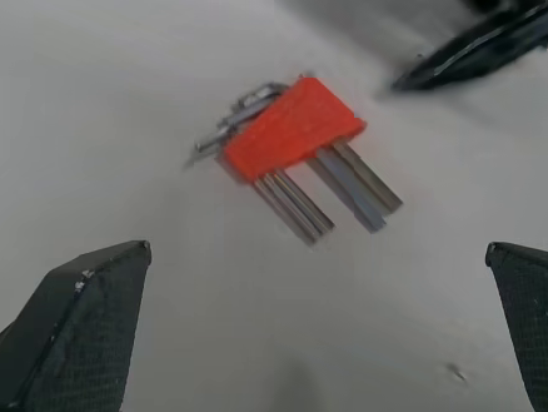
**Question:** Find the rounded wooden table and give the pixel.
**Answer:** I can't find the rounded wooden table in this picture.

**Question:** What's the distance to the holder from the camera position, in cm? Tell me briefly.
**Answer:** About 17.8 cm from the camera.

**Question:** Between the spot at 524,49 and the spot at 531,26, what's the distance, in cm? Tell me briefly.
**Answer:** About 1.0 cm, straight-line.

